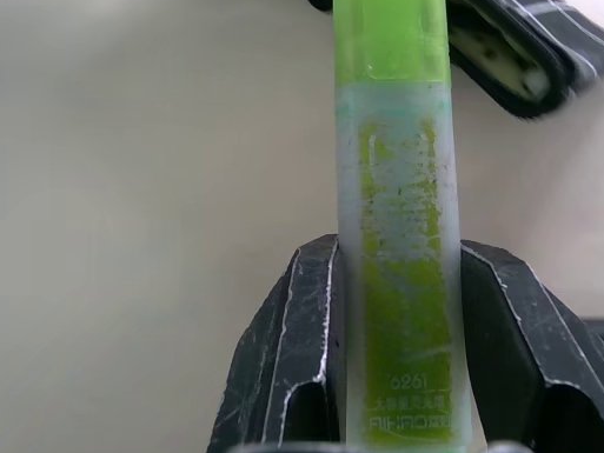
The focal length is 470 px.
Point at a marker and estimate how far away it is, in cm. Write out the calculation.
Position in the image: (407, 386)
Opposite edges: (340, 212), (457, 208)
Size in the image = sqrt((457 - 340)^2 + (212 - 208)^2) = 117 px
Physical size: about 2.2 cm
Distance = focal length * physical size / size in the image = 470 * 2.2 / 117 = 8.8 cm
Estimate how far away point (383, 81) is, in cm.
9.0
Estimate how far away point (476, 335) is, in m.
0.077
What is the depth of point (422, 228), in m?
0.085
